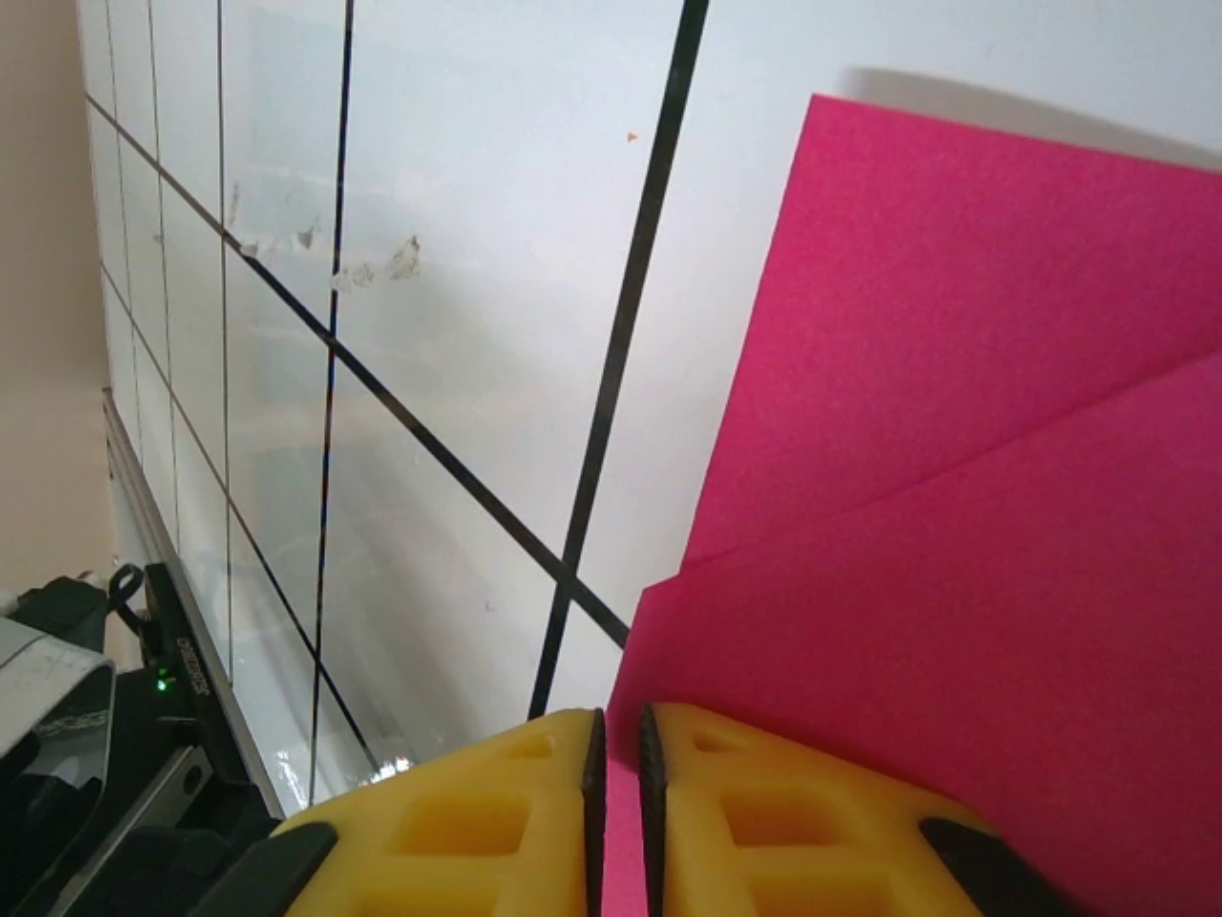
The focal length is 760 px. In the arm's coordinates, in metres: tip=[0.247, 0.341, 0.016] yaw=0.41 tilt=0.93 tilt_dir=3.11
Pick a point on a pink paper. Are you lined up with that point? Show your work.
Pink paper: pixel (969, 281)
Where the gripper would land if it went straight down: (641, 739)
Offset right in the picture ≈ 0.039 m
Offset up in the picture ≈ 0.052 m
Picture right, in the arm's axes = (cos(yaw), sin(yaw)) = (cos(0.41), sin(0.41)) = (0.917, 0.399)
Picture up, in the arm's axes = (-sin(yaw), cos(yaw)) = (-0.399, 0.917)
Move = offset right * picture right + offset up * picture up = 0.039 * (0.917, 0.399) + 0.052 * (-0.399, 0.917) = (0.015, 0.063) m
New position = tip + move = (0.247, 0.341) + (0.015, 0.063) = (0.262, 0.404) m
Length of the move = sqrt(0.015^2 + 0.063^2) = 0.065 m
Lined up (within 0.02 m)? 0.065 >= 0.02, so no
